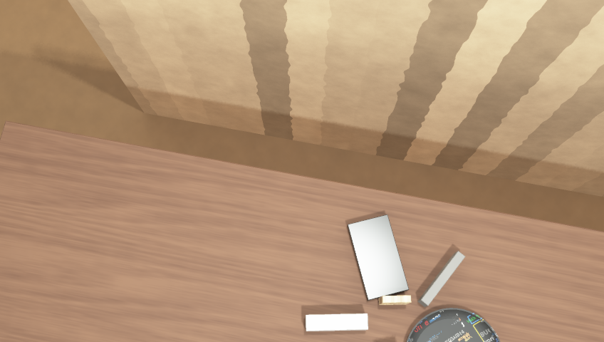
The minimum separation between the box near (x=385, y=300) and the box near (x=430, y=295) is 2 centimeters.
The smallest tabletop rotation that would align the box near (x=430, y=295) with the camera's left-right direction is 51°.
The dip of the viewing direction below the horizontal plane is 76°.
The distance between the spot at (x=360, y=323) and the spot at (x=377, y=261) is 10 centimeters.
